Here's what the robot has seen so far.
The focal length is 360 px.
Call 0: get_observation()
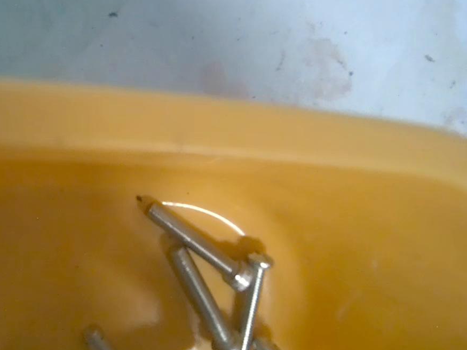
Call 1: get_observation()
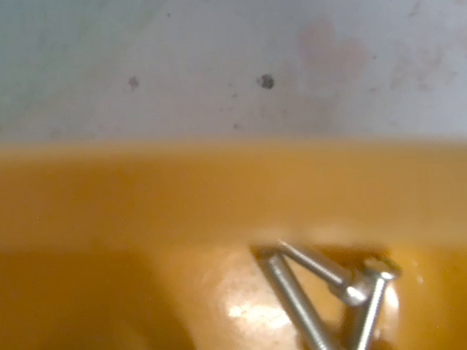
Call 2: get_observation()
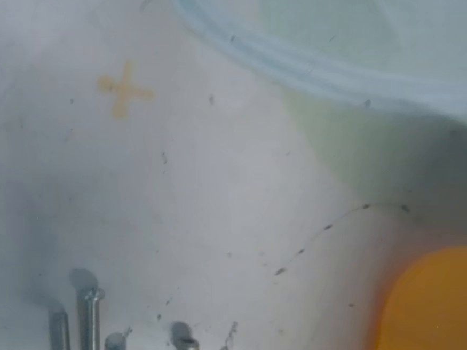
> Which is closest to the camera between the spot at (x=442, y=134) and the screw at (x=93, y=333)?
From the camera's viewpoint, the closer of the spot at (x=442, y=134) and the screw at (x=93, y=333) is the screw at (x=93, y=333).
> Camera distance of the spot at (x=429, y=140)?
Seen from the camera, the spot at (x=429, y=140) lies at a depth of 219 millimetres.
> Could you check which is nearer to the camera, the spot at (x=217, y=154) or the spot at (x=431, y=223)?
Of the spot at (x=217, y=154) and the spot at (x=431, y=223), the shallower in depth is the spot at (x=217, y=154).
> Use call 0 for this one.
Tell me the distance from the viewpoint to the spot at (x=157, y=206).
Along the camera's viewing axis, the spot at (x=157, y=206) is 97 millimetres out.
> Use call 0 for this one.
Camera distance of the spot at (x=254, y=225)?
Along the camera's viewing axis, the spot at (x=254, y=225) is 111 millimetres out.
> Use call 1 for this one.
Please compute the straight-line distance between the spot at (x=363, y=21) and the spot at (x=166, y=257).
The distance of the spot at (x=363, y=21) from the spot at (x=166, y=257) is about 64 millimetres.
